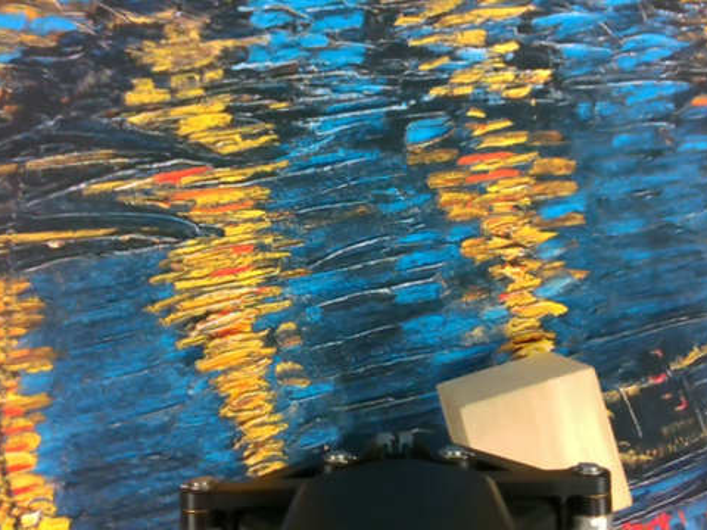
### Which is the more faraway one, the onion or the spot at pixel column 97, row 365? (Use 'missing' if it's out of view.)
missing

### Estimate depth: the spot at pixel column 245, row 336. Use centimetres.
32.2 centimetres

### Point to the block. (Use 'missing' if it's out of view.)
column 530, row 418

